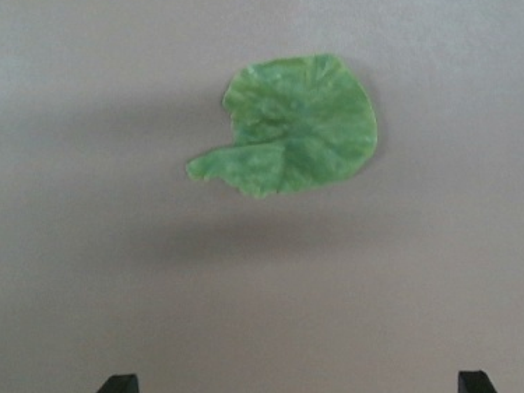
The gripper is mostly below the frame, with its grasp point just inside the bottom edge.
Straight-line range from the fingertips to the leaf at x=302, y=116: 27.2 cm.
